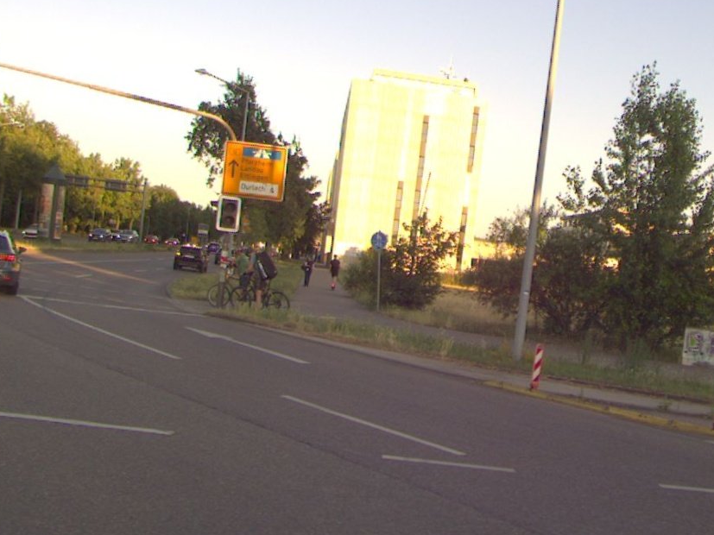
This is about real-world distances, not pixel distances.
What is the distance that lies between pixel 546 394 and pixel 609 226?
11.5m

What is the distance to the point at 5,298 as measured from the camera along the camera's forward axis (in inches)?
783

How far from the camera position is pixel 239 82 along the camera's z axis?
49.2 meters

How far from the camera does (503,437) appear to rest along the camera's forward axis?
9020 mm

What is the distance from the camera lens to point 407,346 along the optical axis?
57.1ft

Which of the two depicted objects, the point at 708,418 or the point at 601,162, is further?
the point at 601,162

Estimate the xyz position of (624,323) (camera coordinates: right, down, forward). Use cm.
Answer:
(754, 149, 2321)

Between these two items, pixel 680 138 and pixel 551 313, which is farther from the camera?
pixel 551 313

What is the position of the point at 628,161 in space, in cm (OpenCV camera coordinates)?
(749, -280, 2280)

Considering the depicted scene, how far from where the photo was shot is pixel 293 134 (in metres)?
49.7

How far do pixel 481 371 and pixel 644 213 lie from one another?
435 inches

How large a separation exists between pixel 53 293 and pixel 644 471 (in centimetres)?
1909

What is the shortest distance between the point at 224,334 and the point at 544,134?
7.32 meters

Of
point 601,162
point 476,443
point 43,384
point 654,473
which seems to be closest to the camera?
point 654,473

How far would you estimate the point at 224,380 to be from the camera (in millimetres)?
10897

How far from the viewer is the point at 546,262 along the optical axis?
2561 cm

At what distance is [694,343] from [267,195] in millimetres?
12621

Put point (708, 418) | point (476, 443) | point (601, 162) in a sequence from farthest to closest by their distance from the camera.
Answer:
1. point (601, 162)
2. point (708, 418)
3. point (476, 443)

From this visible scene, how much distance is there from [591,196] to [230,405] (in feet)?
55.0

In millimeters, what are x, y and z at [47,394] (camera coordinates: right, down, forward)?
(-2921, 1183, 8547)

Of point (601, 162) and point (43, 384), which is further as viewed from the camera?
point (601, 162)

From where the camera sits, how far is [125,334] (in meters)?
15.0

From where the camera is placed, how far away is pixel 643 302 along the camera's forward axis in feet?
74.9
